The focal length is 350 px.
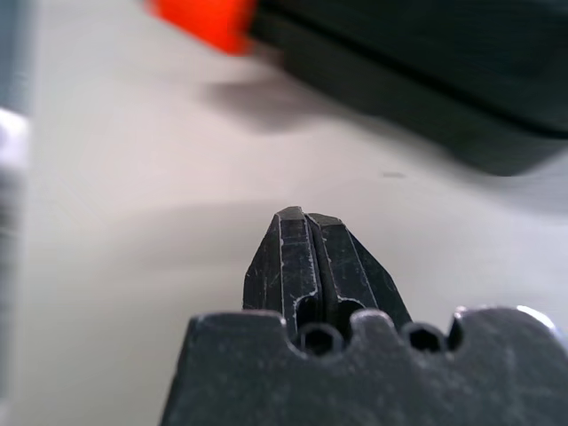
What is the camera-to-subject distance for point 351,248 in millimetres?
74

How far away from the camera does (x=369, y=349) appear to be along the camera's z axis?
0.05 meters

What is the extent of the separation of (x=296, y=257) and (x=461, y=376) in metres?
0.04

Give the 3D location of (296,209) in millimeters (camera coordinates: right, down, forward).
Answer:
(5, -1, 88)

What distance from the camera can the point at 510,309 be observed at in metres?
0.06

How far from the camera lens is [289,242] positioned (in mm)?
75

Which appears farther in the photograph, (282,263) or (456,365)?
(282,263)

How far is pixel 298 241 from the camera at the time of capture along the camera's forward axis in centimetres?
7.5

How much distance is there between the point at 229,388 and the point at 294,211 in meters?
0.05

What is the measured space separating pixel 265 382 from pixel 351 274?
2.9 centimetres

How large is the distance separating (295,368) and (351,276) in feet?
0.08

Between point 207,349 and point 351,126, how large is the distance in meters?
0.12

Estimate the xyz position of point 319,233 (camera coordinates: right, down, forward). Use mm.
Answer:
(9, 5, 79)

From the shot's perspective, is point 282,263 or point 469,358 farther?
point 282,263

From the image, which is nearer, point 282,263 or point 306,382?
point 306,382

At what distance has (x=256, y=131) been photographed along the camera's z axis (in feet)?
0.46

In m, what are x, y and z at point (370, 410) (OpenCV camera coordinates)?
(0.012, 0.025, 0.043)

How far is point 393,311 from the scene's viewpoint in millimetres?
63

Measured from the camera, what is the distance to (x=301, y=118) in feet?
0.48

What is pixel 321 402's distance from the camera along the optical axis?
0.04 metres

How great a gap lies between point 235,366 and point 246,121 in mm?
112
